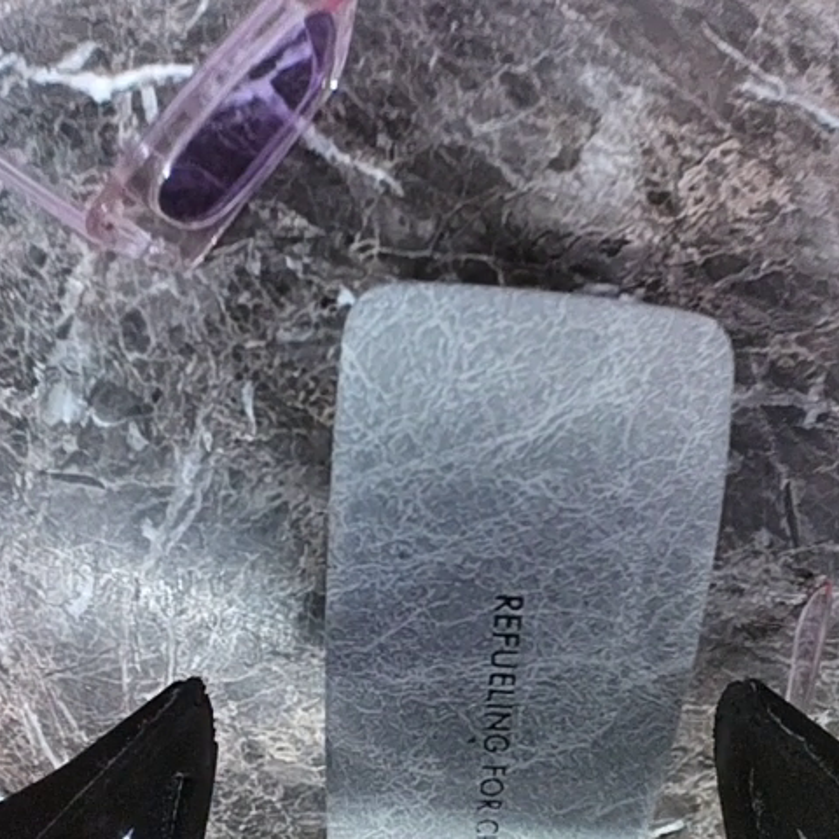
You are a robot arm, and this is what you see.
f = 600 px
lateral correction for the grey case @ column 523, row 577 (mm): 9 to the right
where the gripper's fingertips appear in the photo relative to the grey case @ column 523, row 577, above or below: below
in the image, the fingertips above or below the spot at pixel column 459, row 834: above
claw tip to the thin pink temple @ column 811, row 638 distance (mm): 97
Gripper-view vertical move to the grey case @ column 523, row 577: up
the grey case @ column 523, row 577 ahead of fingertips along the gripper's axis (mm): 12
